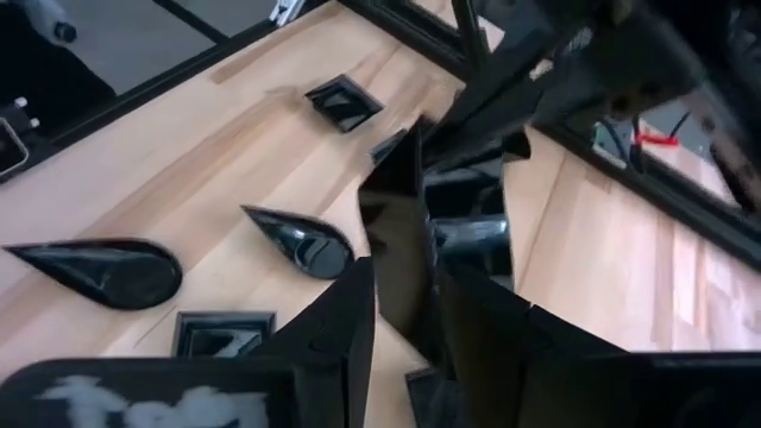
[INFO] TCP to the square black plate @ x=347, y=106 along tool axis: 32.1 centimetres
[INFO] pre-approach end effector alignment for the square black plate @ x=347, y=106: left by 4.4 centimetres, up by 1.6 centimetres
